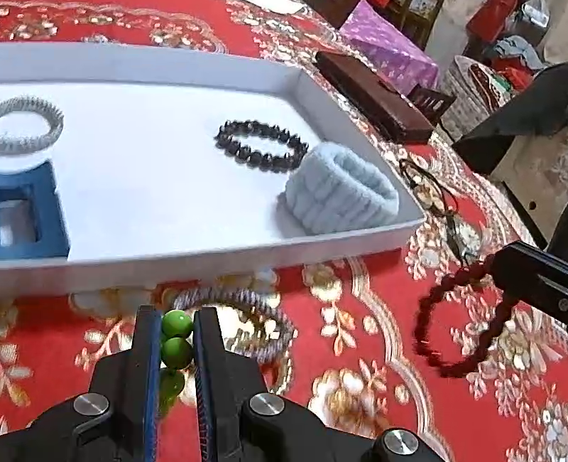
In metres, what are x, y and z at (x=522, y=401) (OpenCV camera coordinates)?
(0.202, 0.133, 0.299)

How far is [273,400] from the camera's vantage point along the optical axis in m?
0.08

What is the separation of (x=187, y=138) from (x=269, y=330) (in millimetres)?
163

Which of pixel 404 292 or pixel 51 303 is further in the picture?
pixel 404 292

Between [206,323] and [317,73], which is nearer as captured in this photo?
[206,323]

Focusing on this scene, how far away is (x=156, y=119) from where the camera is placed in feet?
1.06

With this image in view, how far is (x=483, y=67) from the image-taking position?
8.607 ft

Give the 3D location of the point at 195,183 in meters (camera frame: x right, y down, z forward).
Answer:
(-0.060, -0.032, 0.293)

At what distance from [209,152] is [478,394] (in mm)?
271

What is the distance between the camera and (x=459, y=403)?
0.27 meters

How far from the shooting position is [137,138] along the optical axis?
0.30 metres

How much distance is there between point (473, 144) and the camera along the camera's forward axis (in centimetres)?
138.3

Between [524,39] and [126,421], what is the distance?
11.494ft

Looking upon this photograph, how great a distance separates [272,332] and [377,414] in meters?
0.08

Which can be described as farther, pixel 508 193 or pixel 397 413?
pixel 508 193

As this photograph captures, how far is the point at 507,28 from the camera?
112.04 inches

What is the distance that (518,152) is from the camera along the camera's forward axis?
1.31m

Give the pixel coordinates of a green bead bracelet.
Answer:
(175, 349)
